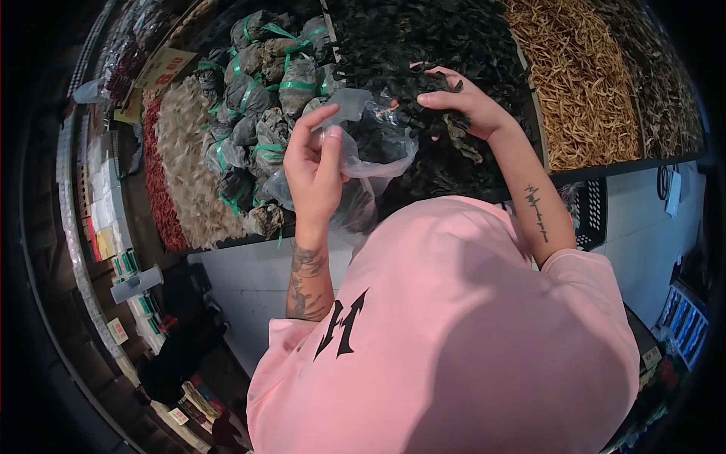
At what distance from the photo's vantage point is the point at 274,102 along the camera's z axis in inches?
15.93

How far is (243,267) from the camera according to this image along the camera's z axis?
1.959m

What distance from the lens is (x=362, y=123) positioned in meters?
0.410

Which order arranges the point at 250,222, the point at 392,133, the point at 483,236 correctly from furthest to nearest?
1. the point at 250,222
2. the point at 392,133
3. the point at 483,236

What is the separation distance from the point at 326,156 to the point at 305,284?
183 millimetres

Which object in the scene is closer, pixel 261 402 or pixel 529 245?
pixel 261 402

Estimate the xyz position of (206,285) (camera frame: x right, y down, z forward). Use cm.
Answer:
(-197.9, 75.8, 223.4)

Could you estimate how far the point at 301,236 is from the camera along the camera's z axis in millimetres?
272

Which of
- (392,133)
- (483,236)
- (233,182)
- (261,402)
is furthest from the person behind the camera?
(233,182)

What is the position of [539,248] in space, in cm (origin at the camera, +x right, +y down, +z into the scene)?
(26.6, 4.0, 28.9)

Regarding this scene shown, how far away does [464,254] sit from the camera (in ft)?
0.825

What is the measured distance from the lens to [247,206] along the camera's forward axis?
0.568m

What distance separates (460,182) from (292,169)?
0.361 metres

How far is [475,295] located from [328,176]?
18.6 cm

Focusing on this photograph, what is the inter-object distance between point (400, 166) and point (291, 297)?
0.824ft

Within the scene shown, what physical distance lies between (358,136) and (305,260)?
0.819 feet

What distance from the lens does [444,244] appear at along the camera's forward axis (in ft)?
0.895

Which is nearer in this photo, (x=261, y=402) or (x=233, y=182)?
(x=261, y=402)

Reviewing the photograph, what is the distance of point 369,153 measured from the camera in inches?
16.19

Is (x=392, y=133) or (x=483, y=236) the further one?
(x=392, y=133)

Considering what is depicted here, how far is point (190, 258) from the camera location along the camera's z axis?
92.06 inches

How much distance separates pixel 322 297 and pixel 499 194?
410 millimetres

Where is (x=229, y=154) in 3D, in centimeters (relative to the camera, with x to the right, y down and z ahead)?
(-36.2, -17.6, 50.1)
